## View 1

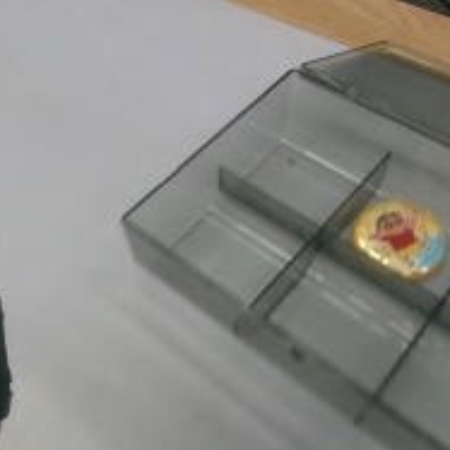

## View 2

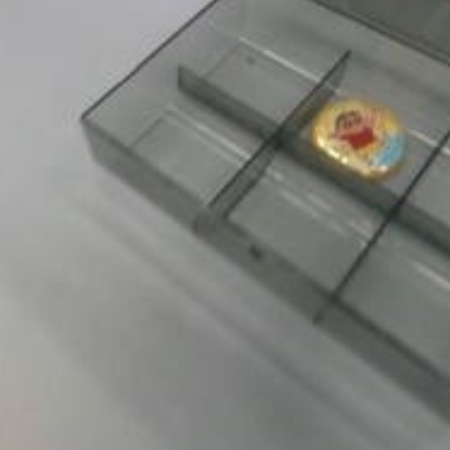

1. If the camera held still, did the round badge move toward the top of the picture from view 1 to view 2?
Yes
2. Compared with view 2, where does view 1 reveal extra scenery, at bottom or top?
Top
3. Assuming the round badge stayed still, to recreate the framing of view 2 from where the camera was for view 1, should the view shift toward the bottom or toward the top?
Toward the bottom
